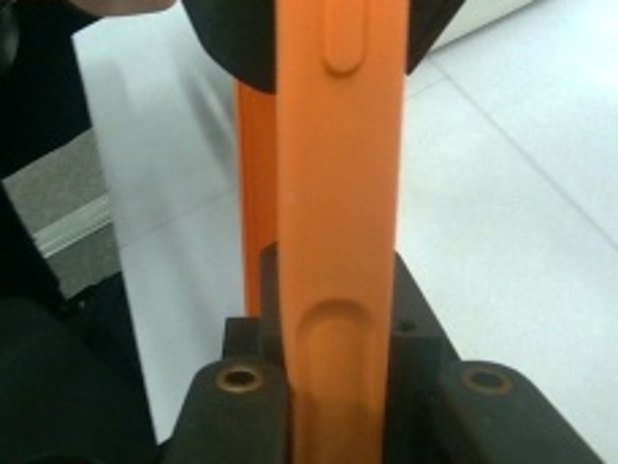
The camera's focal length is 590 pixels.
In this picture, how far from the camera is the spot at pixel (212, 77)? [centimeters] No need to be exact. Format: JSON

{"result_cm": 39}

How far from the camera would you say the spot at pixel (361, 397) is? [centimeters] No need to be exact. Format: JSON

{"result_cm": 7}

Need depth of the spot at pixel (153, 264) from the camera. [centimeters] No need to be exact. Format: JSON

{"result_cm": 31}

